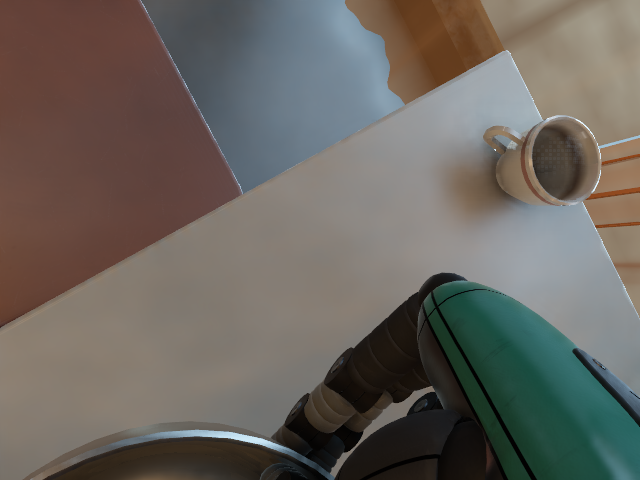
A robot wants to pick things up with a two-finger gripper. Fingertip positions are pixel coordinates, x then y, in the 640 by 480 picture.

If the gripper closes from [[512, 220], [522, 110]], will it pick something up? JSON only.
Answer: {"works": true}

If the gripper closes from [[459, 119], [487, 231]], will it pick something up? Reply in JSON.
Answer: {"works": false, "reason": "misses"}

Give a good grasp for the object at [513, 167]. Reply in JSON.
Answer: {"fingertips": [[514, 113], [542, 225]]}

